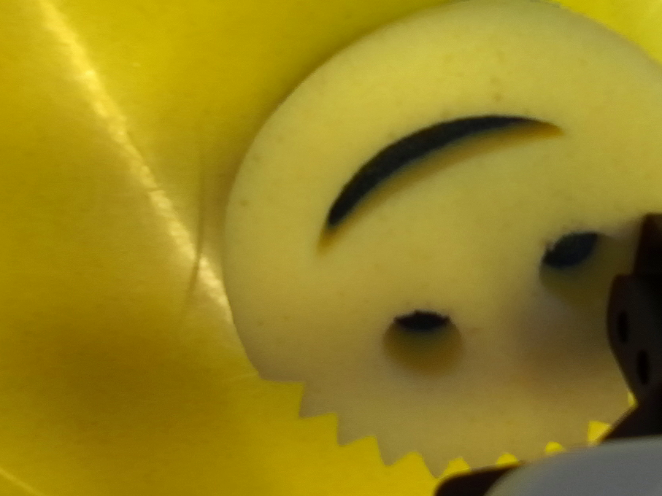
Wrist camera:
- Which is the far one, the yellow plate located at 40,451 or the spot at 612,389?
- the yellow plate located at 40,451
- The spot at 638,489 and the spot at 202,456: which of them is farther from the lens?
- The spot at 202,456 is more distant.
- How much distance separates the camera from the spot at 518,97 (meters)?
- Its depth is about 0.138m.
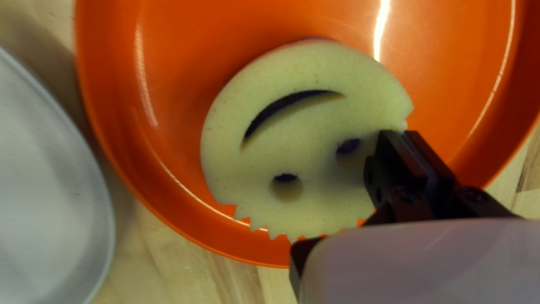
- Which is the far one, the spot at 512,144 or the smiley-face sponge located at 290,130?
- the spot at 512,144
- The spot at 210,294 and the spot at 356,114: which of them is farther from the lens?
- The spot at 210,294 is more distant.
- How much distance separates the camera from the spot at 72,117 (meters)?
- Its depth is about 0.176m.
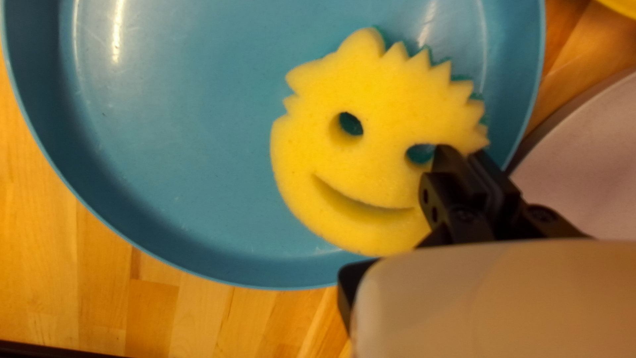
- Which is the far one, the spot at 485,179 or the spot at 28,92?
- the spot at 28,92
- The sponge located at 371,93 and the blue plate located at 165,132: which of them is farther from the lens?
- The blue plate is more distant.
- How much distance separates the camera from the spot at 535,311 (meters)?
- Its depth is about 0.064m.
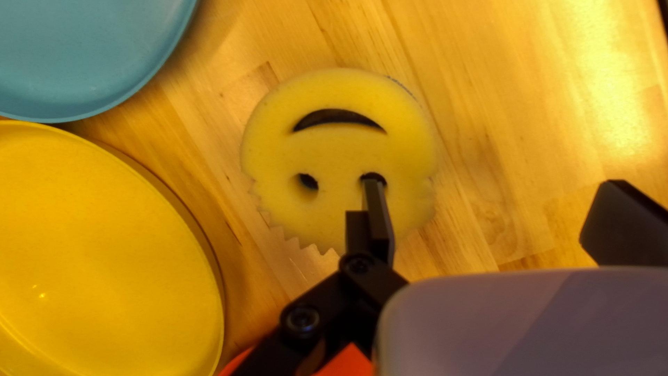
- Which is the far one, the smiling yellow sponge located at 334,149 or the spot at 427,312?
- the smiling yellow sponge located at 334,149
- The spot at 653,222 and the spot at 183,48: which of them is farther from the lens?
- The spot at 183,48 is more distant.
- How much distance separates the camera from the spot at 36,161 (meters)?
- Its depth is about 0.262m.
